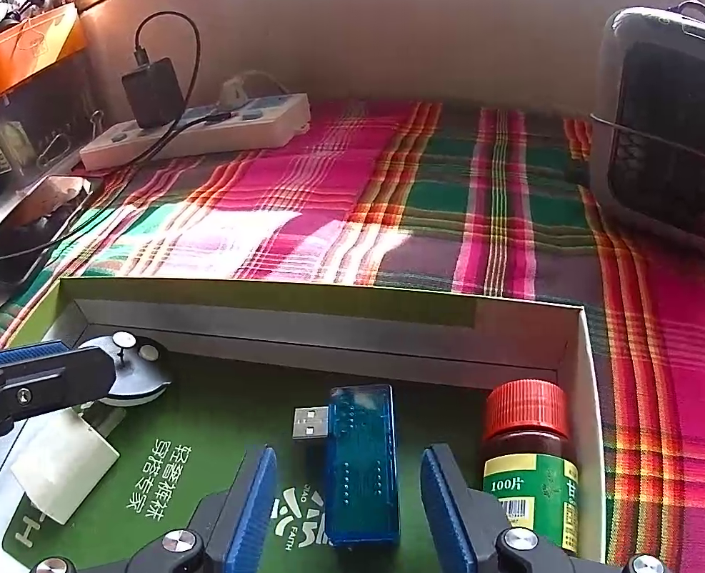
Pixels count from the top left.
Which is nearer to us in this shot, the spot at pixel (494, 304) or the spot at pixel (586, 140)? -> The spot at pixel (494, 304).
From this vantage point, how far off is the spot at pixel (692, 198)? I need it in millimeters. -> Roughly 189 mm.
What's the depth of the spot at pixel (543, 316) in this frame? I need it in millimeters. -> Roughly 141 mm.
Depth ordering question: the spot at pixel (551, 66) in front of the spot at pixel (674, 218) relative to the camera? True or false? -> False.
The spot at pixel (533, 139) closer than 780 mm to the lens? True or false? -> True.
